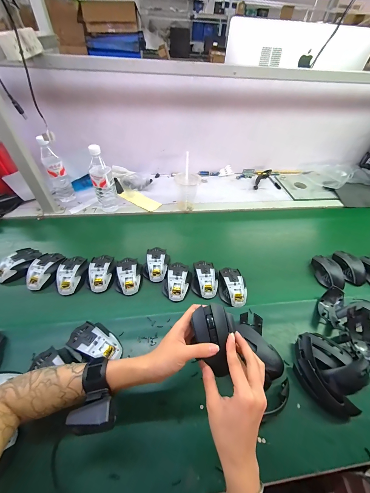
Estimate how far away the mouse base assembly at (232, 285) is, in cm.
55.1
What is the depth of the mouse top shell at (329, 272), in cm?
60.3
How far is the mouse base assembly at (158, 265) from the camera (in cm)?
58.8
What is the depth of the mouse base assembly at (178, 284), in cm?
55.2
